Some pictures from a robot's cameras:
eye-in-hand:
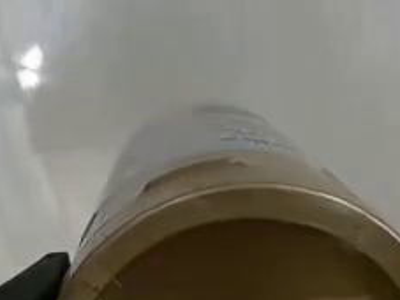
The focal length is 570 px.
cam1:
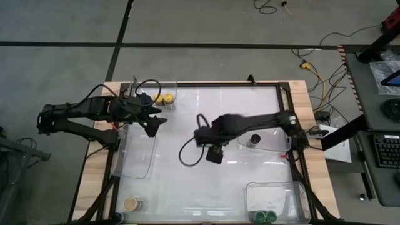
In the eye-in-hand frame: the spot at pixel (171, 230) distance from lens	3 inches.
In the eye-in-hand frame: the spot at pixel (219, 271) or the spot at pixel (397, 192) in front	The spot at pixel (219, 271).
